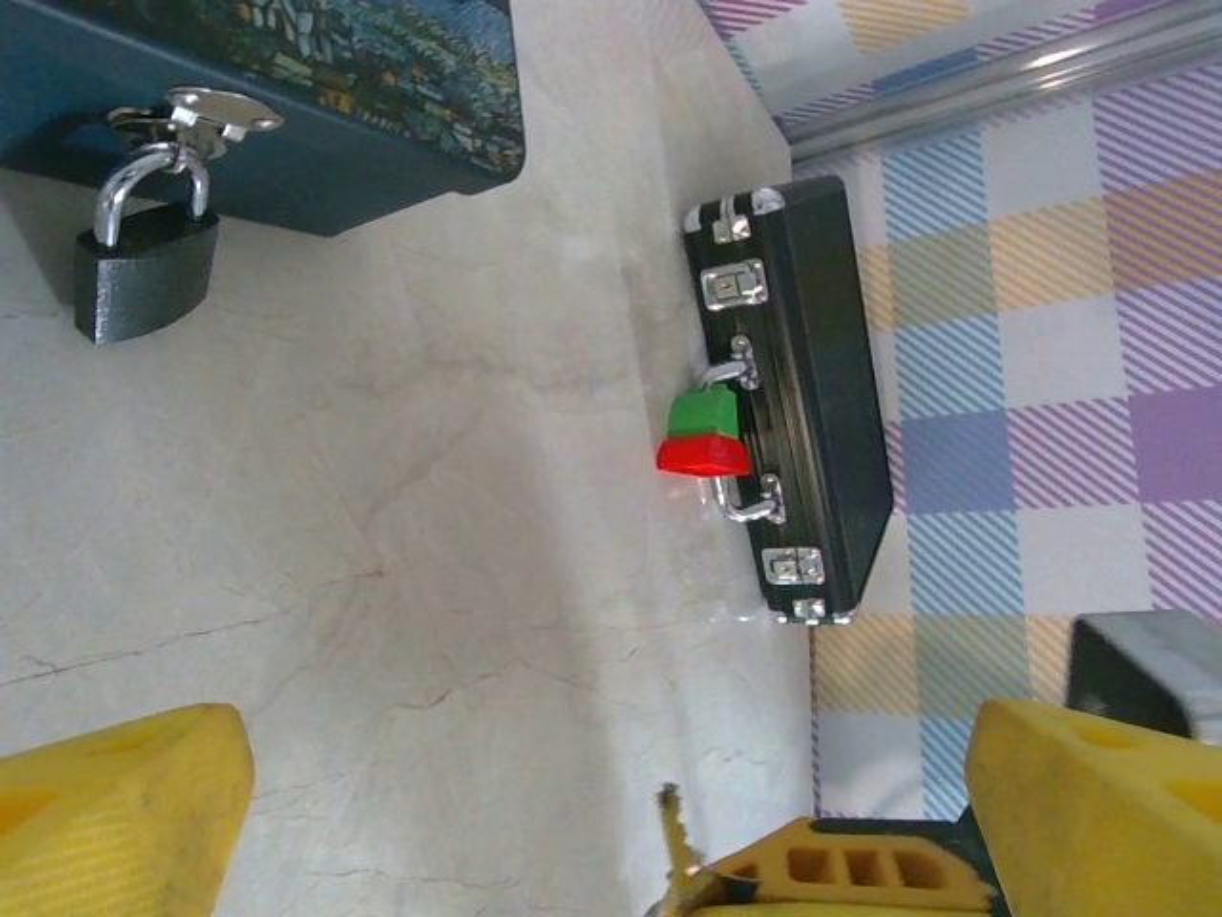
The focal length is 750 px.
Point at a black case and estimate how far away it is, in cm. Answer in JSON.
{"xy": [770, 249], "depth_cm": 45.3}
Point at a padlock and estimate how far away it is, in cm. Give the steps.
Pixel: (142, 276)
Edges: (77, 242), (214, 242)
Apparent span = 214 - 77 = 137 px
Physical span ≈ 3.0 cm
Depth = focal length · physical span / apparent span = 750 · 3.0 / 137 = 16.4 cm
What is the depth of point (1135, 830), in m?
0.066
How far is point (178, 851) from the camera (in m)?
0.079
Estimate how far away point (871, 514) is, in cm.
59.2
